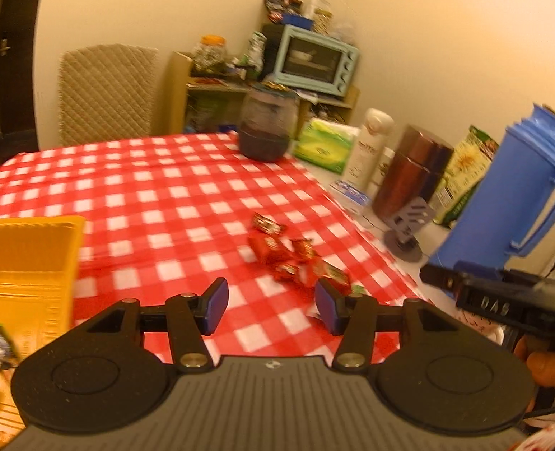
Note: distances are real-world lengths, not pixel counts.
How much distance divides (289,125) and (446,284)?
47.4 cm

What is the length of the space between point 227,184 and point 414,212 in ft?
1.12

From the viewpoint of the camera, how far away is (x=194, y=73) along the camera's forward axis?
1015 millimetres

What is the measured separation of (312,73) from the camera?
1.19m

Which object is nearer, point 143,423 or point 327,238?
point 143,423

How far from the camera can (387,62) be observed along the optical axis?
1048 millimetres

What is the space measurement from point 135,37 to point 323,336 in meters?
1.38

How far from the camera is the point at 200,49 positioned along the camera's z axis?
988 millimetres

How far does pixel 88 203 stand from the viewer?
1.128 feet

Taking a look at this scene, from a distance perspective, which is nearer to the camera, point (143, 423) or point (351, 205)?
point (143, 423)

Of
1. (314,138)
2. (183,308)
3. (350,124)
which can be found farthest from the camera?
(350,124)

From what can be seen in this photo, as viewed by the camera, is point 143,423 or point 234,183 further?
point 234,183

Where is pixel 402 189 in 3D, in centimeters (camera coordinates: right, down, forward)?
(24.6, -6.8, 48.0)

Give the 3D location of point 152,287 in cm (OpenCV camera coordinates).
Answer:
(-14.2, 7.1, 27.6)

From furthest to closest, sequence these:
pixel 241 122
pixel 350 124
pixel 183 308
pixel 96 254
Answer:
pixel 350 124, pixel 241 122, pixel 96 254, pixel 183 308

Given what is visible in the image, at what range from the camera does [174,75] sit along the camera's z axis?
99.6 centimetres

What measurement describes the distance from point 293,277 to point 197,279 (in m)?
0.12

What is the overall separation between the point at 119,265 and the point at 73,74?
0.98 m

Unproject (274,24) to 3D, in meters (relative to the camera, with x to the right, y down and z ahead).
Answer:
(-0.010, -0.963, 1.024)

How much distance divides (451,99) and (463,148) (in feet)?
1.47

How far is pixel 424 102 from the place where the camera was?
0.94m

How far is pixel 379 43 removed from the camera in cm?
105.0

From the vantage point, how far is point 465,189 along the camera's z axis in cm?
51.3
